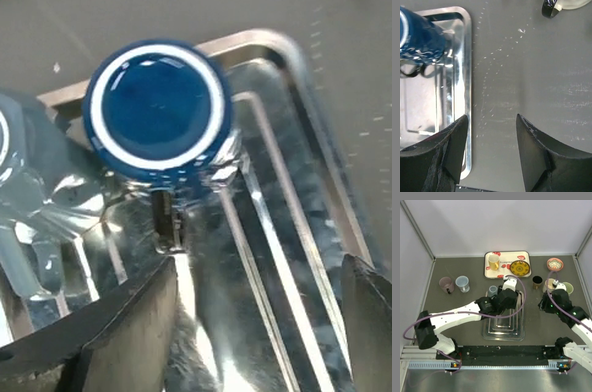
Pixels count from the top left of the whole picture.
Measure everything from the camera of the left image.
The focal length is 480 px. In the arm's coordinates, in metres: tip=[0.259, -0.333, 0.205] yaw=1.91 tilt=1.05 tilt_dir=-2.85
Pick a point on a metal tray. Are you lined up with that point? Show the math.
Metal tray: pixel (266, 342)
Going straight down, the gripper lands at: (240, 283)
Error right in the image ≈ 0.018 m
Error up in the image ≈ -0.040 m
Image right, in the arm's axes = (cos(yaw), sin(yaw)) = (cos(1.91), sin(1.91)) = (-0.333, 0.943)
Image up, in the arm's axes = (-sin(yaw), cos(yaw)) = (-0.943, -0.333)
Move = error right × image right + error up × image up = 0.018 × (-0.333, 0.943) + (-0.040) × (-0.943, -0.333) = (0.032, 0.030) m
New position = tip + move = (0.259, -0.333) + (0.032, 0.030) = (0.291, -0.303) m
Length of the move = √(0.032² + 0.030²) = 0.044 m
Lined up (within 0.02 m)? 0.044 ≥ 0.02, so no
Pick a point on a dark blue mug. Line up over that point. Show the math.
Dark blue mug: pixel (158, 110)
Going straight down, the gripper lands at: (240, 283)
Error right in the image ≈ -0.047 m
Error up in the image ≈ 0.091 m
Image right, in the arm's axes = (cos(yaw), sin(yaw)) = (cos(1.91), sin(1.91)) = (-0.333, 0.943)
Image up, in the arm's axes = (-sin(yaw), cos(yaw)) = (-0.943, -0.333)
Move = error right × image right + error up × image up = -0.047 × (-0.333, 0.943) + 0.091 × (-0.943, -0.333) = (-0.070, -0.075) m
New position = tip + move = (0.259, -0.333) + (-0.070, -0.075) = (0.189, -0.408) m
Length of the move = √((-0.070)² + (-0.075)²) = 0.103 m
Lined up already (within 0.02 m)? 0.103 ≥ 0.02, so no
